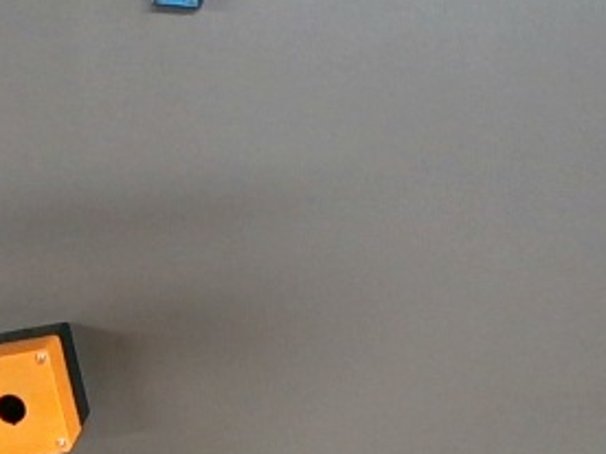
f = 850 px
The point at x=251, y=91 lies at roughly 618 mm from the camera.
From the viewpoint of this photo, the point at x=416, y=294 is 653 mm away.
The point at x=560, y=373 is at a depth of 669 mm.
The depth at the point at x=308, y=281 is 649 mm.
Relative to the camera, the point at x=514, y=444 sits at a depth of 681 mm.
distance from the point at x=251, y=91 to the point at x=416, y=294 is roughly 198 mm
From the lens, the point at x=497, y=297 is about 655 mm away.
